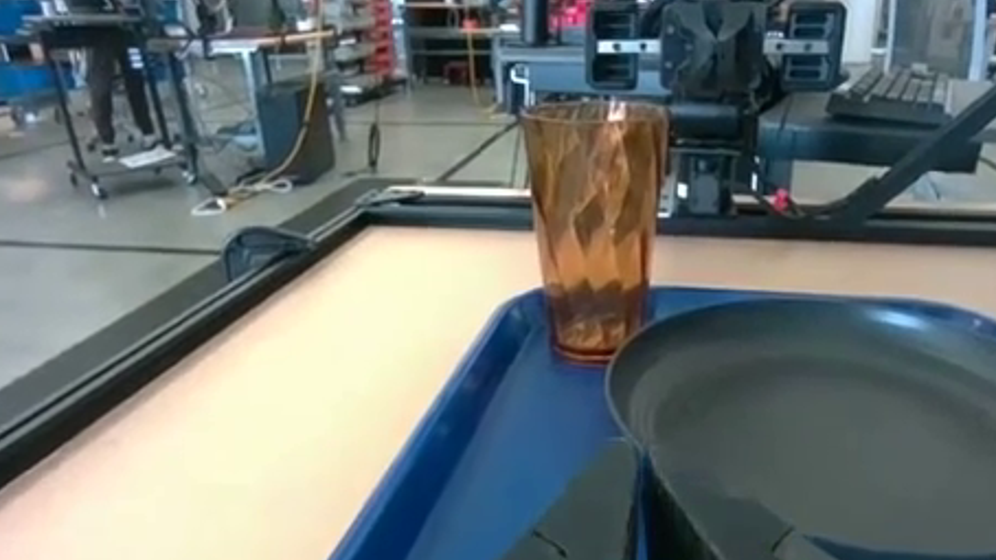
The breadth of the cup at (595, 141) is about 8 centimetres.
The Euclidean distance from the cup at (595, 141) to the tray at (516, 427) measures 17 centimetres.
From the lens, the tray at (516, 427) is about 41 centimetres away.
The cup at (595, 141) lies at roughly 41 centimetres from the camera.
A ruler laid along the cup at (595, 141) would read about 17 centimetres.
